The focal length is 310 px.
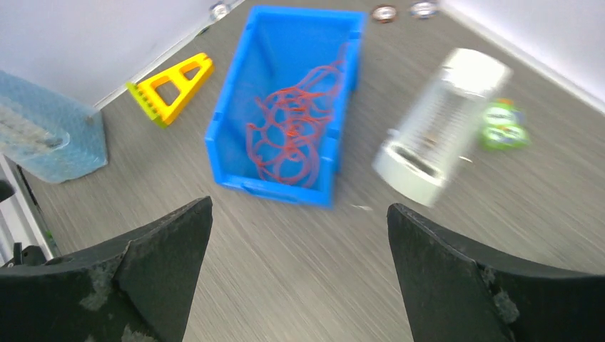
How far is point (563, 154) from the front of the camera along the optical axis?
0.403m

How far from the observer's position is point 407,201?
0.410 m

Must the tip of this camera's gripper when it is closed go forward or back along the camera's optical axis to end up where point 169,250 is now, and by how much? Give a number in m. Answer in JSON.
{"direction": "back", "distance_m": 0.046}

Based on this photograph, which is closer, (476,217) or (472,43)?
(476,217)

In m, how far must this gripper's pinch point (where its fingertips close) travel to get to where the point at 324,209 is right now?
0.276

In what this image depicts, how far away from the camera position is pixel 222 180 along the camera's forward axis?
0.392 meters

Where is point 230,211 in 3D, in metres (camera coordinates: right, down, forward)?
(-0.105, 0.057, 0.439)

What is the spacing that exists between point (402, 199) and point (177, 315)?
350mm

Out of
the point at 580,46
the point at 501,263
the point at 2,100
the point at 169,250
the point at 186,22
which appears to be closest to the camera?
the point at 501,263

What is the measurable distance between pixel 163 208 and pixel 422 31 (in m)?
0.492

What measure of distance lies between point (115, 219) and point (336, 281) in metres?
0.339

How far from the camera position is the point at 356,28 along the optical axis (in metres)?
0.378

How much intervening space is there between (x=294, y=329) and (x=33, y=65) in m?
0.562

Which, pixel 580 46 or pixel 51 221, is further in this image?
pixel 51 221

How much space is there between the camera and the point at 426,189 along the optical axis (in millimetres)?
368

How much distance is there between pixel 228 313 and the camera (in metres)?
0.394

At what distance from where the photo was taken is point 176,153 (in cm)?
48.3

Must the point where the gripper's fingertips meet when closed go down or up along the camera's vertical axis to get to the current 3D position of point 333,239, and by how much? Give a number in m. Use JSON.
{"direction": "down", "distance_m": 0.072}

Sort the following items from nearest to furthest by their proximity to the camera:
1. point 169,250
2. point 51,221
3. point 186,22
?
point 169,250 < point 51,221 < point 186,22

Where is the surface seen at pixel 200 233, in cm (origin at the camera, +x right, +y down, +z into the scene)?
(-4.6, 2.7, 13.6)

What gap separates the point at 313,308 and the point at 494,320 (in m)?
0.346

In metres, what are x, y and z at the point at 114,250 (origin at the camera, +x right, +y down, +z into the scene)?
(-0.051, 0.021, 0.082)

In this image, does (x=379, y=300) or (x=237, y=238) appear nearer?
(x=379, y=300)

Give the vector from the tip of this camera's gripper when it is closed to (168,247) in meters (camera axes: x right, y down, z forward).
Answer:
(-0.042, 0.009, -0.047)

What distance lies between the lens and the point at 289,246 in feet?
1.350

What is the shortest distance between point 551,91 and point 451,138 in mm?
267

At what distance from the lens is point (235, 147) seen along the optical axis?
40.4 cm
